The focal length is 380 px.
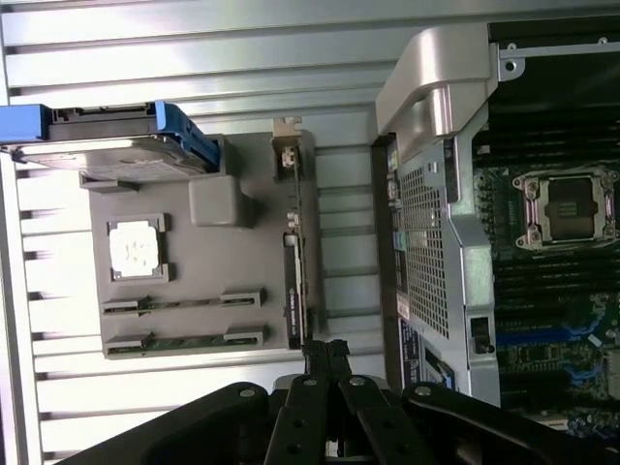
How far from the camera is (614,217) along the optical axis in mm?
353

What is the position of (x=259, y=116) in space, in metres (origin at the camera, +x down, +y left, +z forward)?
(-0.117, 0.048, 0.370)

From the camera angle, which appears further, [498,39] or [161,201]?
[161,201]

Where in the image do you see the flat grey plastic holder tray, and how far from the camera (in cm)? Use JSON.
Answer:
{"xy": [224, 263], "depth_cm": 36.2}

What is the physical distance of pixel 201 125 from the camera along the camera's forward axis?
1.212 ft

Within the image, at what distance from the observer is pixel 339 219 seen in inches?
14.66

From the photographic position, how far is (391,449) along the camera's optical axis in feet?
0.245

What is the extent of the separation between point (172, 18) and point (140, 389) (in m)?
0.364

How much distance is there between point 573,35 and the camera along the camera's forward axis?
0.671 feet

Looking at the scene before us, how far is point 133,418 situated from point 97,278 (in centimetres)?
14.4

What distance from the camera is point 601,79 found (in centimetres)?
28.0

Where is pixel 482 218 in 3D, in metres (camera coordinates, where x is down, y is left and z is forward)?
(-0.018, -0.163, 0.355)

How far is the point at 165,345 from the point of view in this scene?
0.349 metres

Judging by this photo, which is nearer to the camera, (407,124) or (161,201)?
(407,124)

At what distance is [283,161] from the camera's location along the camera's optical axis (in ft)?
1.027

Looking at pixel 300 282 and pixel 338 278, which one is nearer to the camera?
pixel 300 282

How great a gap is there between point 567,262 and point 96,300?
452 mm

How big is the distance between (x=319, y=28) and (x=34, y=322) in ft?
1.312
